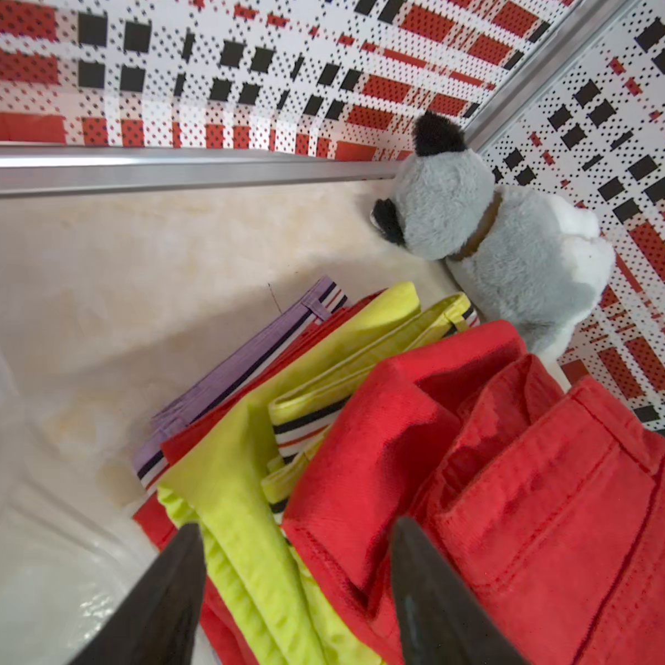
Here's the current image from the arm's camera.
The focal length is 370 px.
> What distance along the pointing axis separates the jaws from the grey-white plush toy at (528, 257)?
approximately 28.9 cm
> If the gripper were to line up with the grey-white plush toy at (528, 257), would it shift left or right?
right
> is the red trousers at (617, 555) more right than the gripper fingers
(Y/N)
Y
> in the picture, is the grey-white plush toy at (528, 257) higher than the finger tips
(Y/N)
Y
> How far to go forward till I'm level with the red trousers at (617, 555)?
approximately 4.1 cm
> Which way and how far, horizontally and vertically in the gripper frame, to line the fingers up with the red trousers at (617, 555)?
right by 14.3 cm / down by 7.0 cm
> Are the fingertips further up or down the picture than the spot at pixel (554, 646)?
up
